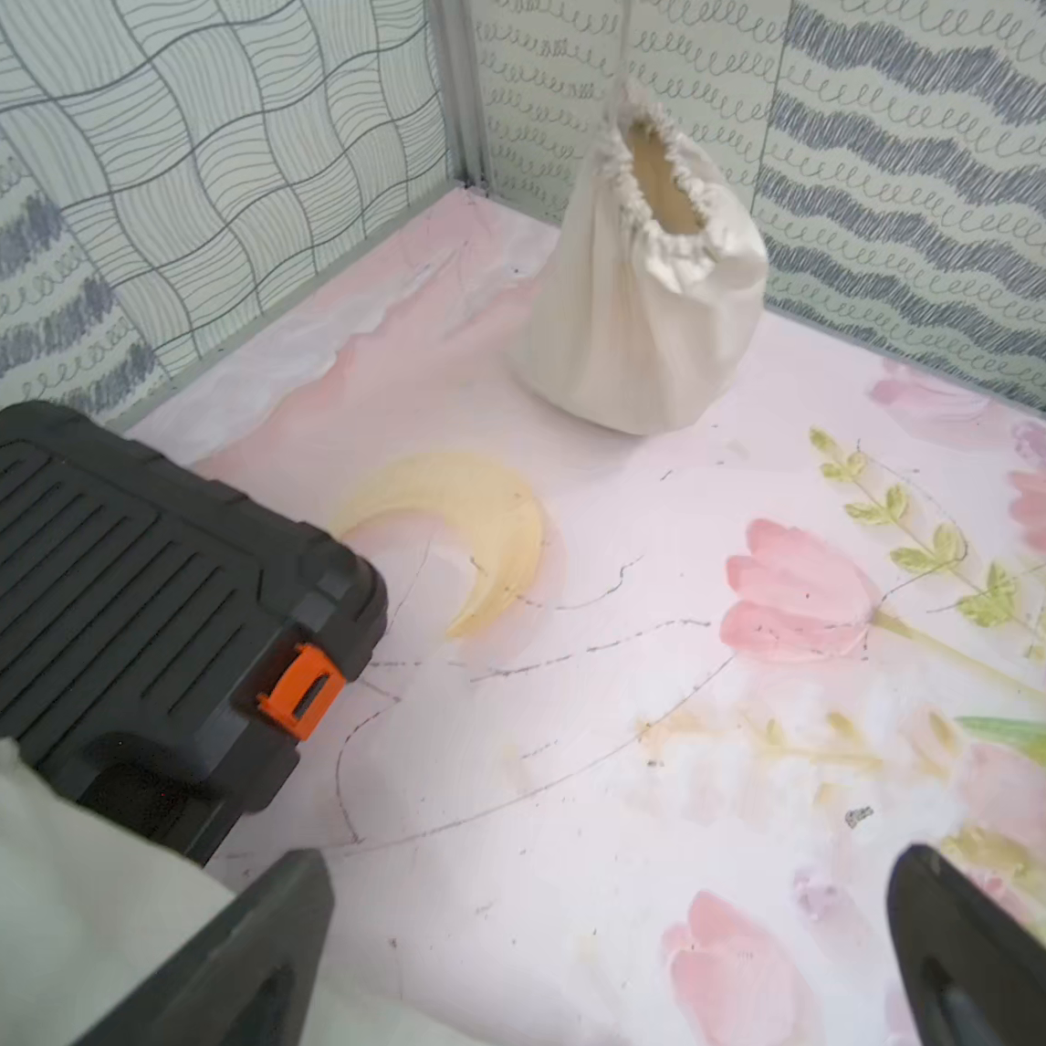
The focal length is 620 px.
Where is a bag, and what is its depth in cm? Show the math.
Location: (653, 279)
Edges: (571, 198), (766, 261)
Apparent size = √((766 - 571)² + (261 - 198)²) = 205 px
Physical size ≈ 12.0 cm
Depth = focal length · physical size / apparent size = 620 · 12.0 / 205 = 36.3 cm
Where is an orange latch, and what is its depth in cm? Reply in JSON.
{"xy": [312, 682], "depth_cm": 31.8}
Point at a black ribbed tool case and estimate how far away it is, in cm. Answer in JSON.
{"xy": [148, 629], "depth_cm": 30.1}
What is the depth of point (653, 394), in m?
0.409
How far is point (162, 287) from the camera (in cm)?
48.7
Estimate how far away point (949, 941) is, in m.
0.080
